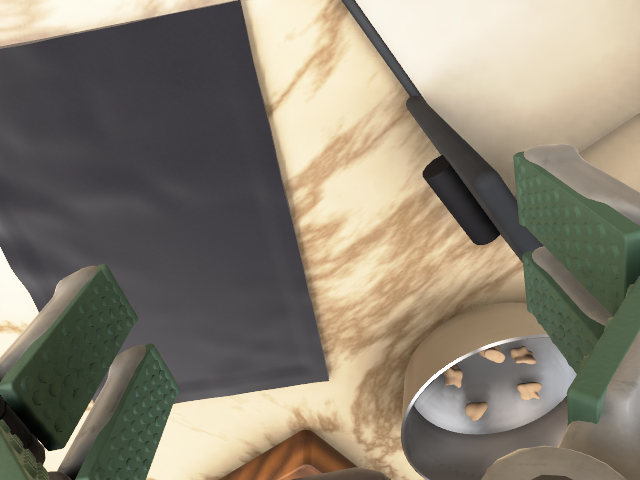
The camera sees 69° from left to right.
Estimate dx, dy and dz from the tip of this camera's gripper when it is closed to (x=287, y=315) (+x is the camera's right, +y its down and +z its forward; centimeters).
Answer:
(-2.4, 3.9, 18.6)

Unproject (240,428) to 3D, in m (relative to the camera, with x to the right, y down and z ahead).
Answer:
(-0.065, 0.155, 0.381)

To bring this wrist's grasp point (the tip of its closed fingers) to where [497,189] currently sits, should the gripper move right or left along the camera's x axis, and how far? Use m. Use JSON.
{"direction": "right", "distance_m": 0.055}

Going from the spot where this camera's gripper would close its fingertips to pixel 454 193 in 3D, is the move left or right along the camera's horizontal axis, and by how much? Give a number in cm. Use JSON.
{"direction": "right", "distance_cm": 6.0}

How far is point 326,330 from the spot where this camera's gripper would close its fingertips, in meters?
0.205

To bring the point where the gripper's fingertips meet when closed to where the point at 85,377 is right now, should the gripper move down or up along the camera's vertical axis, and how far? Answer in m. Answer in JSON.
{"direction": "down", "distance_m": 0.019}

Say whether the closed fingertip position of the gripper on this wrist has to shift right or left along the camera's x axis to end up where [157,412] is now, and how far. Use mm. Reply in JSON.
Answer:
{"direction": "left", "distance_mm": 49}

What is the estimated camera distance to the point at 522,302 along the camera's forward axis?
328mm

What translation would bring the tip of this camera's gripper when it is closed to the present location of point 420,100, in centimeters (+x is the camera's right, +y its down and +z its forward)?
(5.0, -8.4, 10.0)

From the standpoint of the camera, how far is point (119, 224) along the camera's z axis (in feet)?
0.931

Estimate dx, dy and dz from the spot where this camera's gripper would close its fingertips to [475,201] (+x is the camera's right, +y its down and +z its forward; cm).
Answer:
(7.0, -3.1, 7.9)

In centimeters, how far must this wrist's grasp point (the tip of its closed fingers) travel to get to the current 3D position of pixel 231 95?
15.2

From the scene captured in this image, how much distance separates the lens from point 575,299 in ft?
0.358

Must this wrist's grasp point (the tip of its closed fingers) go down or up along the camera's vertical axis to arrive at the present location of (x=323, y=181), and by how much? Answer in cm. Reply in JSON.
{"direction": "up", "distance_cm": 4.8}

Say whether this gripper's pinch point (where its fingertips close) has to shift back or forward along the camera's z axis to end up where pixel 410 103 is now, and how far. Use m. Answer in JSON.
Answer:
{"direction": "forward", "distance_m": 0.105}

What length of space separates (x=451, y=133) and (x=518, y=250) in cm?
5.3

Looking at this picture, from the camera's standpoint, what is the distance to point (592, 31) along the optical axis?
0.772 feet

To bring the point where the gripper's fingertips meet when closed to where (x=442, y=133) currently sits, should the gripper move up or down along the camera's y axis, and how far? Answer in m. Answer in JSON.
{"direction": "up", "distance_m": 0.057}

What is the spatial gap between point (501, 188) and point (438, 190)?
65mm
